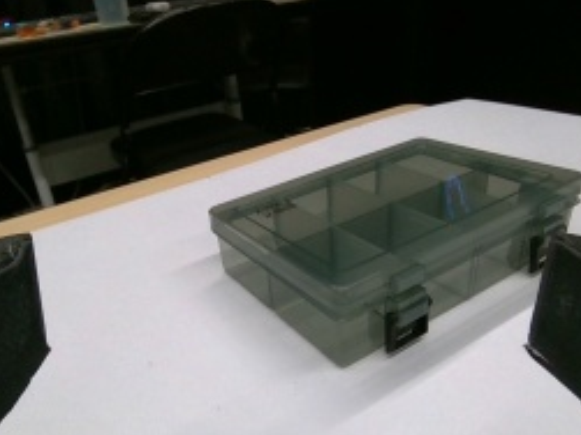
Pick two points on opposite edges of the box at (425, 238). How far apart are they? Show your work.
Actual size ≈ 20.9 cm
Opposite edges: (255, 295), (580, 187)
Size in pixels = √((580 - 255)² + (295 - 187)²) = 342 px
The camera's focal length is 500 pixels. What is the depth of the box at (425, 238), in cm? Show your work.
Depth = focal length × actual size / size in pixels = 500 × 20.9 / 342 = 30.6 cm
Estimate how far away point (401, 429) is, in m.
0.218
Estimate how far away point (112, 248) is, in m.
0.394
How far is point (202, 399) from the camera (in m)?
0.247
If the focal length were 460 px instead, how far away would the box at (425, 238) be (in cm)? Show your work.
Depth = focal length × actual size / size in pixels = 460 × 20.9 / 342 = 28.1 cm
